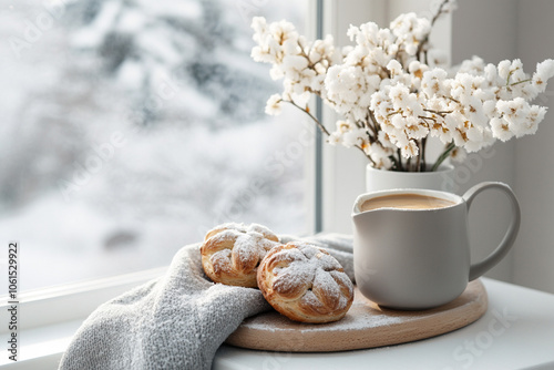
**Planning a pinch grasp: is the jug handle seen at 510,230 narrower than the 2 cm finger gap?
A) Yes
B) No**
B

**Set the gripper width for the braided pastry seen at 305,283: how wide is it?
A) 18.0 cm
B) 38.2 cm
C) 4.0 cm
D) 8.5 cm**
D

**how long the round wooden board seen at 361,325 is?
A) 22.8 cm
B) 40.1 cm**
A

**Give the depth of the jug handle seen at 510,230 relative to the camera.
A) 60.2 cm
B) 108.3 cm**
B

